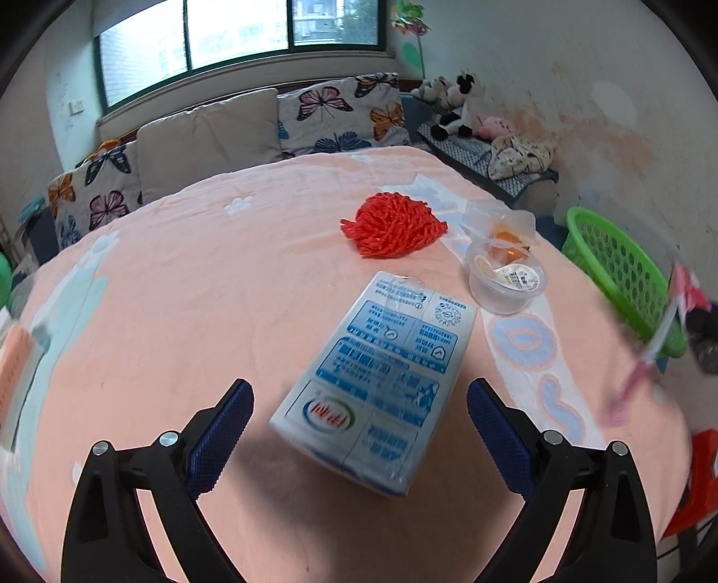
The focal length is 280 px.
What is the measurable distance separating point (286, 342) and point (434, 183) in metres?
0.304

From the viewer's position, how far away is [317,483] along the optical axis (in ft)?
0.397

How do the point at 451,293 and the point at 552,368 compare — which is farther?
the point at 451,293

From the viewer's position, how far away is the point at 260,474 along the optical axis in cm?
12.2

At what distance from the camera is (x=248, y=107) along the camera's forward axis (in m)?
0.762

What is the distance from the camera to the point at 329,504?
0.113 metres

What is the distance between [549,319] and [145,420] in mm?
318

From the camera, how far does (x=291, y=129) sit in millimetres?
866

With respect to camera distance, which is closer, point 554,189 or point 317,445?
point 317,445

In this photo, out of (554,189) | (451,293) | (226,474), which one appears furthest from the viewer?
(554,189)

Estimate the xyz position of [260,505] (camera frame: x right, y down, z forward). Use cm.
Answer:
(-5.1, 10.5, 11.1)

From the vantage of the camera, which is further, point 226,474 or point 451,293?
point 451,293

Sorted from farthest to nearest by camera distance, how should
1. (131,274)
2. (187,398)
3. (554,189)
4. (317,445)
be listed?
(554,189) → (131,274) → (187,398) → (317,445)

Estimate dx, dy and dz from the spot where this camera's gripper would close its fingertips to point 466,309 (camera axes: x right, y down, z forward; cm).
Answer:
(6.0, -3.3, 1.4)

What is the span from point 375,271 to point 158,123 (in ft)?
3.672

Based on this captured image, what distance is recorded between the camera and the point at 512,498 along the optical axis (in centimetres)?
10.7

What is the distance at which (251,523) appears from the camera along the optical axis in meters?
0.103

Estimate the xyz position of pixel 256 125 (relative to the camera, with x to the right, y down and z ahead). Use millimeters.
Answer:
(-370, -661, 806)

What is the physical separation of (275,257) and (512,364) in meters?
0.214

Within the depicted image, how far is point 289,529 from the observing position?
103 millimetres

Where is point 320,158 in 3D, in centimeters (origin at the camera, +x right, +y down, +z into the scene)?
(-6.1, -24.2, 40.6)

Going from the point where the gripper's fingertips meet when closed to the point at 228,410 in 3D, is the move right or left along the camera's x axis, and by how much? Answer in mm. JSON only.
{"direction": "left", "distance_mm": 46}

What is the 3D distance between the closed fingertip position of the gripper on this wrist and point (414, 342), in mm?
33

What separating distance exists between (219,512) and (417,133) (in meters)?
1.456

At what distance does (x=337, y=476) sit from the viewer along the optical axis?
124mm

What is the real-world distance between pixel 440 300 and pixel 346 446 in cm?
9.1

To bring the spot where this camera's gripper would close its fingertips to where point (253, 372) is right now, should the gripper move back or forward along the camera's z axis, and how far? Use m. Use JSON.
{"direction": "forward", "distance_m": 0.035}
